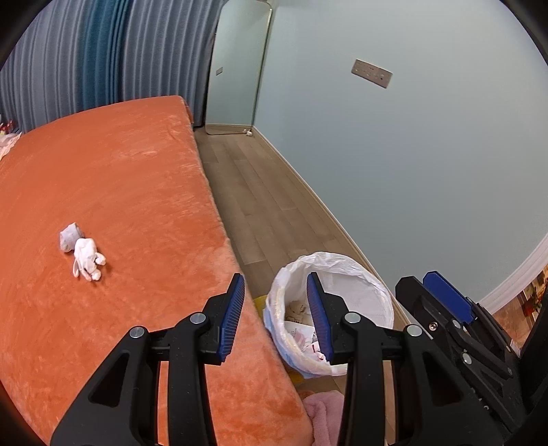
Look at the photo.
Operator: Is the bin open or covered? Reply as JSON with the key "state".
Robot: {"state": "open"}
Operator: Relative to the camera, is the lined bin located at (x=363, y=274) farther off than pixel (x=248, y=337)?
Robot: Yes.
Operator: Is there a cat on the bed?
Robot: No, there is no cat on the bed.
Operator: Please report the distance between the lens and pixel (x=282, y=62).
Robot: Roughly 136.3 cm from the viewpoint.
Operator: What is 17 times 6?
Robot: 17 times 6 is 102.
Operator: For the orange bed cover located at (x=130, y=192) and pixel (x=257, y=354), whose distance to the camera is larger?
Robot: Looks like the orange bed cover located at (x=130, y=192).
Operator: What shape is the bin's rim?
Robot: The bin's rim is round.
